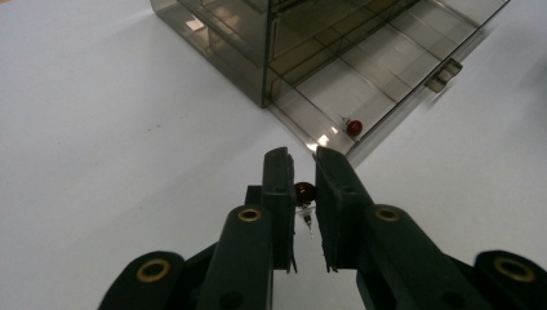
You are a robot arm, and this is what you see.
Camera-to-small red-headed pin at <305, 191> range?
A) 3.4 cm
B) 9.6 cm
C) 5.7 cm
B

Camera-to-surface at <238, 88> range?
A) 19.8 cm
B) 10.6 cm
A

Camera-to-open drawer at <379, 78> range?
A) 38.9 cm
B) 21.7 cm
B

